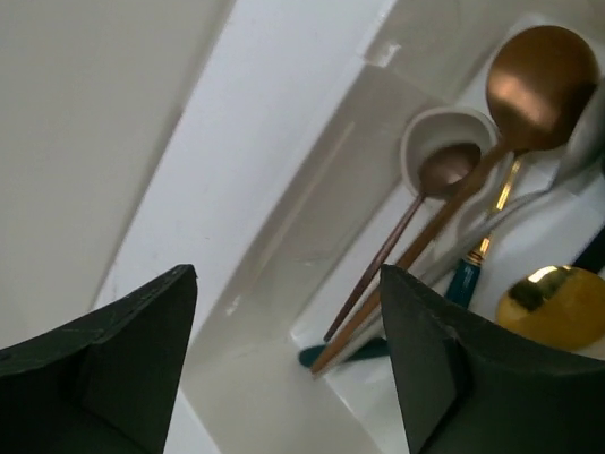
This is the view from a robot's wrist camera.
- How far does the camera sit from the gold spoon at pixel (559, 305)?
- About 18.5 centimeters
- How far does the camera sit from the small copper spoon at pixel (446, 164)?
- About 20.5 centimeters
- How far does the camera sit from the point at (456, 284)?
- About 20.7 centimeters
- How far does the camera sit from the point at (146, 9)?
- About 29.3 centimeters
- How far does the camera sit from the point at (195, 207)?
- About 37.0 centimeters
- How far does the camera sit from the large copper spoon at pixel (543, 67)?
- About 17.3 centimeters
